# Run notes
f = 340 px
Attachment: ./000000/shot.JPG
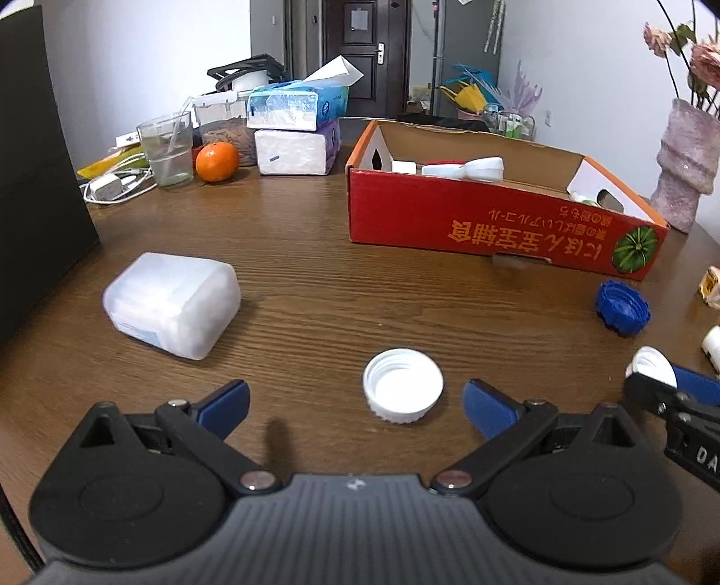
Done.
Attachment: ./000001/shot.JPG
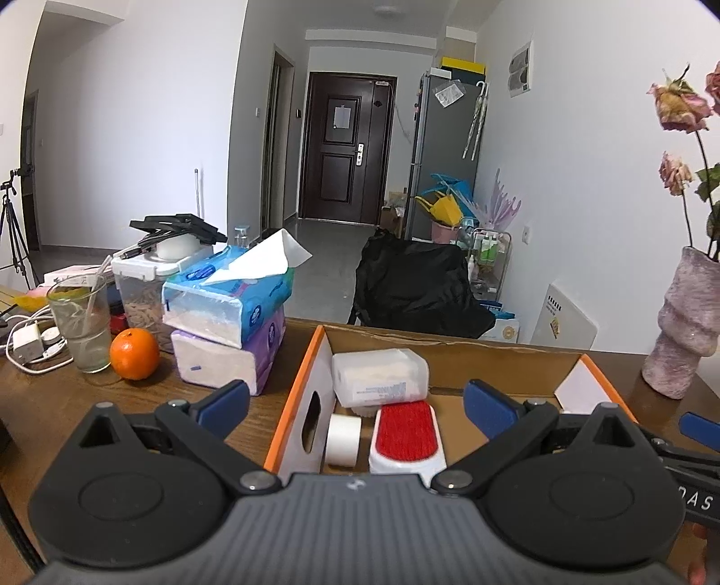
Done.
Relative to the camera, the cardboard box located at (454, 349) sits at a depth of 36 cm.
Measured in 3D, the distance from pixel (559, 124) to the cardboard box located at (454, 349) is 151 cm.
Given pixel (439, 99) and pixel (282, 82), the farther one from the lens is pixel (282, 82).
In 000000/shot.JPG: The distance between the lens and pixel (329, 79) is 38 cm.
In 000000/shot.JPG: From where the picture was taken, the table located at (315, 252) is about 29 cm away.
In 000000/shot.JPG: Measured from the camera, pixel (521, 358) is 20 cm away.
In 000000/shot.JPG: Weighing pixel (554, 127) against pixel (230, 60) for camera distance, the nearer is pixel (554, 127).
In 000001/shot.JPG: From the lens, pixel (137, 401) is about 30 cm away.
